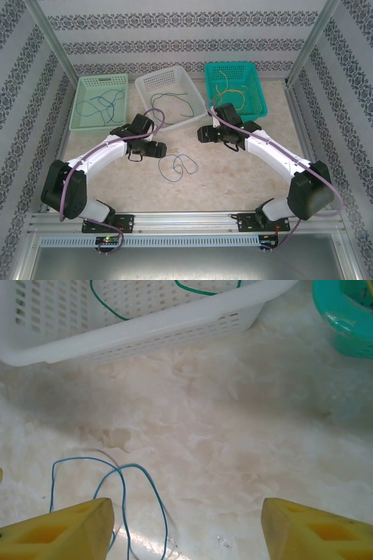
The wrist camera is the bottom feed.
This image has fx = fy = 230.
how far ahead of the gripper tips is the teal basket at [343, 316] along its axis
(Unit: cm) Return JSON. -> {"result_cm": 6.3}
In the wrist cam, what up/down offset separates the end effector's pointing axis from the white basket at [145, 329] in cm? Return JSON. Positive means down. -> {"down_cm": -6.2}
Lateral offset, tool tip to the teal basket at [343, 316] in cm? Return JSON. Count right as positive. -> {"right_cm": 8.3}
